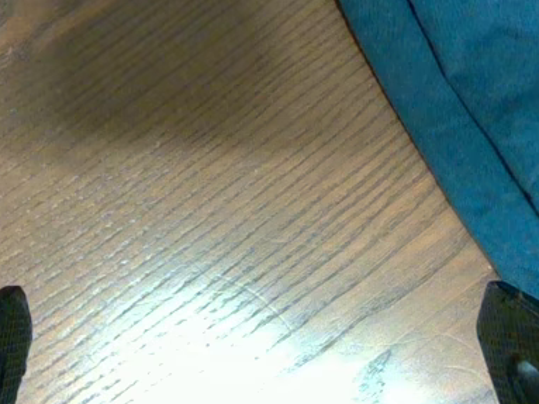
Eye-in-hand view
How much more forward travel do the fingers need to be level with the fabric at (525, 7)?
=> 11.8 centimeters
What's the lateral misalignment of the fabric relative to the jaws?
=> right 10.9 centimeters
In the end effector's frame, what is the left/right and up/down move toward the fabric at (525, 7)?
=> right 10.9 centimeters; up 5.0 centimeters
